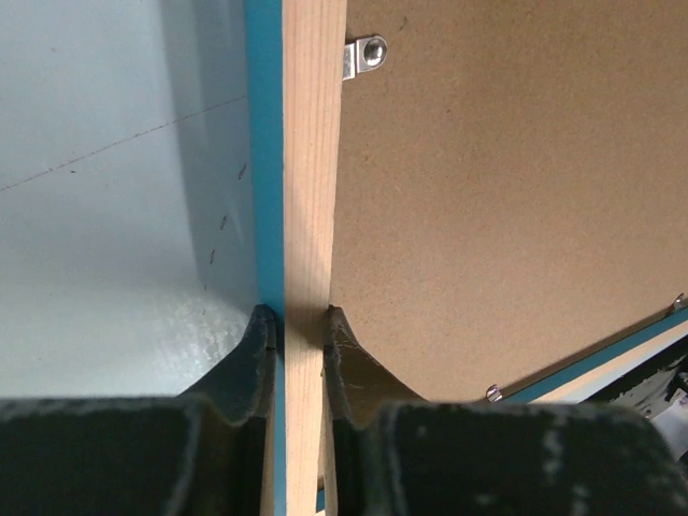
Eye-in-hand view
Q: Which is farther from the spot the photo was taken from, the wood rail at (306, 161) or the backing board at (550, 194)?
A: Looks like the backing board.
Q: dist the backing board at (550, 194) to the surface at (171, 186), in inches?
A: It's about 5.8 in.
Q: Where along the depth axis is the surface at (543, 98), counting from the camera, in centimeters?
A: 15.8 cm or so.
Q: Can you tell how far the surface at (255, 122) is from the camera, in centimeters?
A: Depth: 11.1 cm.
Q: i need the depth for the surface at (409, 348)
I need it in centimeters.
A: About 19.2 cm from the camera.
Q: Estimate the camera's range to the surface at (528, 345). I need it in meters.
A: Roughly 0.250 m.
